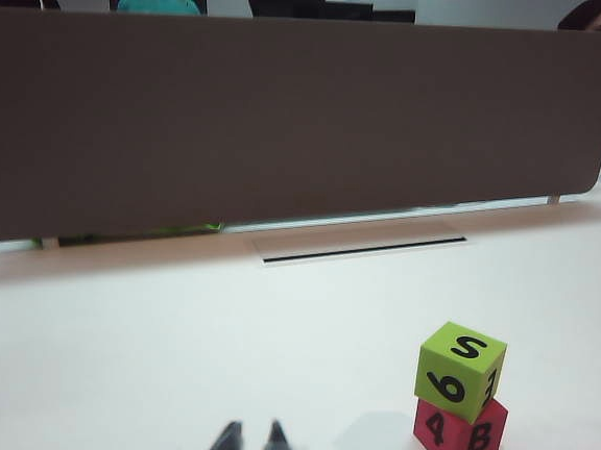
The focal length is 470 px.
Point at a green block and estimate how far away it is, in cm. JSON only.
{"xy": [459, 370], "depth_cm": 36.0}
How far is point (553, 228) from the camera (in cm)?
91.7
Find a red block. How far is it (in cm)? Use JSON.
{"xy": [459, 435], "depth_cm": 36.9}
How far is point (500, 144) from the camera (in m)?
0.926
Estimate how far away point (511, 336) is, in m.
0.569
